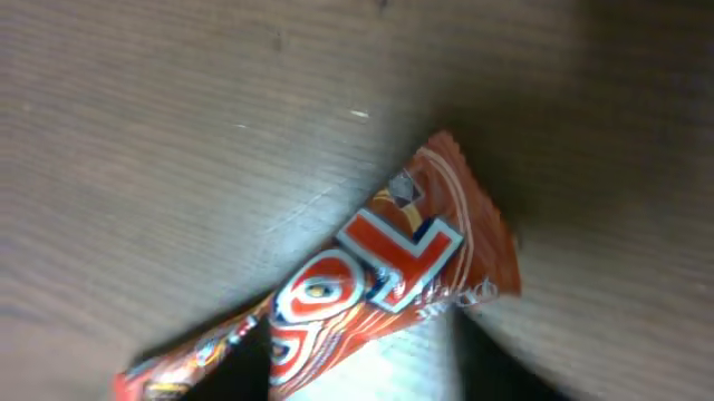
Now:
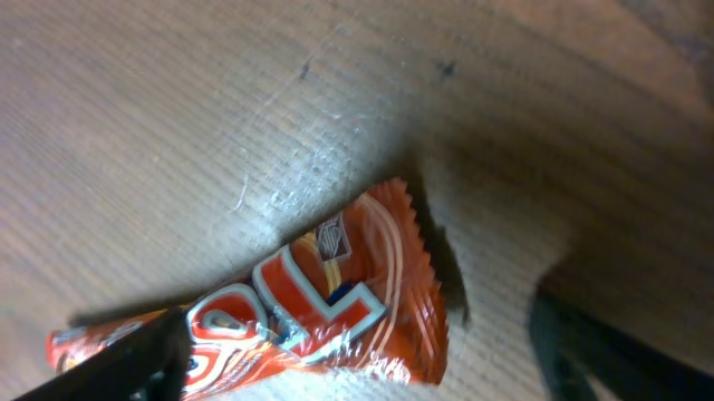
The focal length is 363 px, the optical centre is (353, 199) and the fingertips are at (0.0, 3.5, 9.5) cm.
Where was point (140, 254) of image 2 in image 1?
[181, 265]
